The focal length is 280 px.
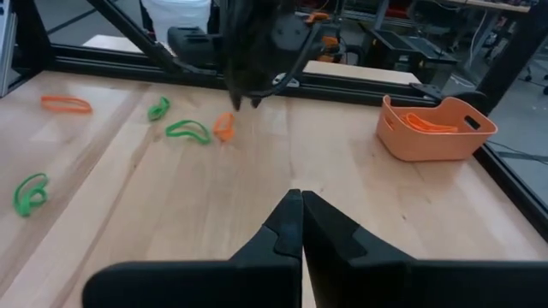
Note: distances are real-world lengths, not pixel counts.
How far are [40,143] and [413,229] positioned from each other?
18.00 inches

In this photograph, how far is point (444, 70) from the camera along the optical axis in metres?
1.873

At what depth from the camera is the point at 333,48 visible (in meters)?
1.905

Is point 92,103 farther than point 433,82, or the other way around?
point 433,82

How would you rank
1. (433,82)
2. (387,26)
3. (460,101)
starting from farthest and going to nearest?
(387,26)
(433,82)
(460,101)

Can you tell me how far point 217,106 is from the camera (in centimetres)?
45.3

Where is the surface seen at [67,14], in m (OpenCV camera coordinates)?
(-2.193, -1.469, 2.879)

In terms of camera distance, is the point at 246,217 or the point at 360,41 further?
the point at 360,41

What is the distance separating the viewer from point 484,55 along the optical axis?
331.4cm

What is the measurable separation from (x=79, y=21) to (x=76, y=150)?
10.991 ft

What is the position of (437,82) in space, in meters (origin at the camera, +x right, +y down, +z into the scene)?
(1.127, -0.509, 1.932)

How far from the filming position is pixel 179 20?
6.314 feet

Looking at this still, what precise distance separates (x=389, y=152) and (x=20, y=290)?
436 mm

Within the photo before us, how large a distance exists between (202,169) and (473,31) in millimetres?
4052

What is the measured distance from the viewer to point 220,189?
32.1 cm

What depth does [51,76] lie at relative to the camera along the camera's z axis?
0.458m

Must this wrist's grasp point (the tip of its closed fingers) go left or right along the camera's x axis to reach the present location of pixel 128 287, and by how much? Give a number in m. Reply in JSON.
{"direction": "left", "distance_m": 0.029}

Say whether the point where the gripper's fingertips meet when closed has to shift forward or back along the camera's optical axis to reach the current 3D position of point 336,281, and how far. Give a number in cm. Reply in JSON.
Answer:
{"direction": "back", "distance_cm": 4.5}

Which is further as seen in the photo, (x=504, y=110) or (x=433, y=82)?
(x=504, y=110)

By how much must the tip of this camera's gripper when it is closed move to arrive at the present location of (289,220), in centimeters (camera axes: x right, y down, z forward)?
(-0.7, 0.0, -3.1)

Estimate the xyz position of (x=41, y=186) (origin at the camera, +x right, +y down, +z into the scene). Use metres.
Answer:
(-0.247, 0.034, 0.289)

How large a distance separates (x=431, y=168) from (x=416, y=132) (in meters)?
0.074

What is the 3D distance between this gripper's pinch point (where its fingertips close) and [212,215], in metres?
0.205

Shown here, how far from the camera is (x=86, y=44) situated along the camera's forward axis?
0.550m

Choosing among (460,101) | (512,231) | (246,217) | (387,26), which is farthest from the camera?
(387,26)

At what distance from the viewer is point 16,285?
0.219 meters

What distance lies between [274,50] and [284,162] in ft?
0.499
